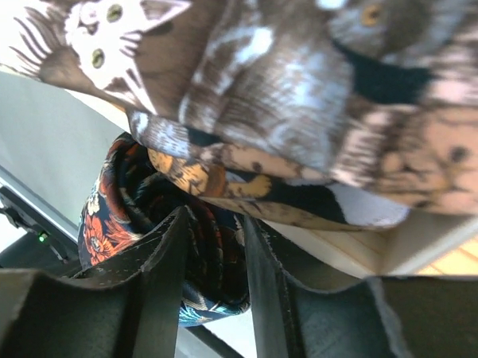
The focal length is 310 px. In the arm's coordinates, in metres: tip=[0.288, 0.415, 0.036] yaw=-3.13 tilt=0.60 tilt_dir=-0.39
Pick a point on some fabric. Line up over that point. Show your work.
Fabric: pixel (130, 199)
Going straight down, the gripper lands at: (215, 211)
Offset right in the picture ≈ -0.022 m
Offset up in the picture ≈ 0.020 m
Picture right, in the arm's axes = (cos(yaw), sin(yaw)) = (cos(-3.13), sin(-3.13)) = (-1.000, -0.012)
Picture up, in the arm's axes = (-sin(yaw), cos(yaw)) = (0.012, -1.000)
Move = offset right × picture right + offset up × picture up = -0.022 × (-1.000, -0.012) + 0.020 × (0.012, -1.000) = (0.022, -0.020) m
Goal = tip + move = (0.288, 0.415) + (0.022, -0.020) = (0.310, 0.395) m
Distance to move = √(0.022² + (-0.020)²) = 0.030 m
Already lined up (within 0.02 m)? 0.030 ≥ 0.02, so no
